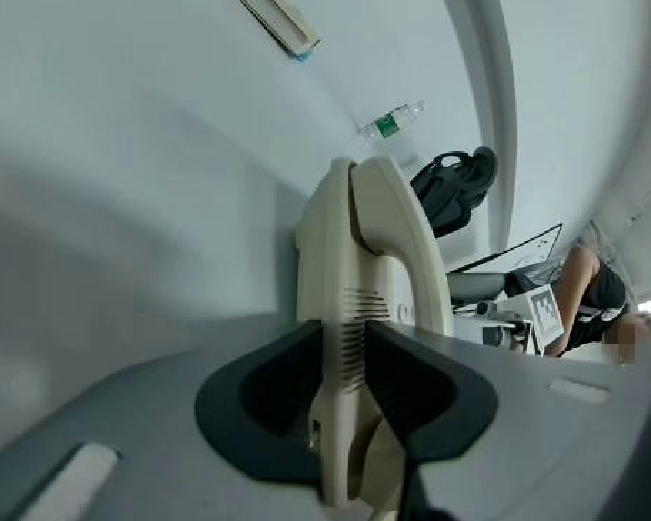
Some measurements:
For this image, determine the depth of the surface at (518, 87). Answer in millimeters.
583
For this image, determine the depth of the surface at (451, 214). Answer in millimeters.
875
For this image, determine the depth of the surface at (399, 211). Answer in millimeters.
111
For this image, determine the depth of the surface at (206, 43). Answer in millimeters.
143
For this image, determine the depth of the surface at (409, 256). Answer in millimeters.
110
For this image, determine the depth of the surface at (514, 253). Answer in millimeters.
1401
